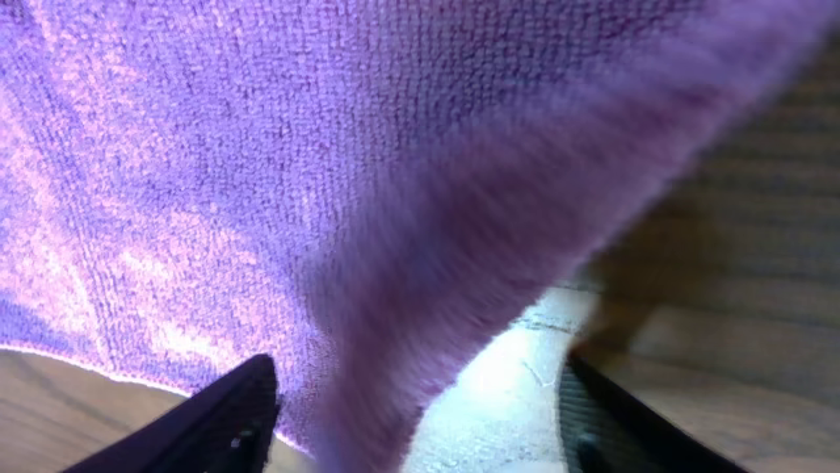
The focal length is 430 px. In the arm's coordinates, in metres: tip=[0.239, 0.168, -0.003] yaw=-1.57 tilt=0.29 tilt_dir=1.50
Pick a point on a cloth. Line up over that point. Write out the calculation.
Cloth: pixel (313, 178)
Going straight down, the gripper lands at: (429, 356)
Gap right in the image ≈ -0.028 m
Gap up in the image ≈ 0.043 m
Image right, in the arm's axes = (cos(yaw), sin(yaw)) = (cos(-1.57), sin(-1.57)) = (0.001, -1.000)
Image up, in the arm's axes = (-sin(yaw), cos(yaw)) = (1.000, 0.001)
Move = gap right * image right + gap up * image up = -0.028 * (0.001, -1.000) + 0.043 * (1.000, 0.001) = (0.043, 0.028) m
Target = tip + move = (0.239, 0.168) + (0.043, 0.028) = (0.282, 0.196) m
Distance to move = sqrt(0.043^2 + 0.028^2) = 0.051 m
Lined up before the move (within 0.02 m)? 0.051 >= 0.02, so no
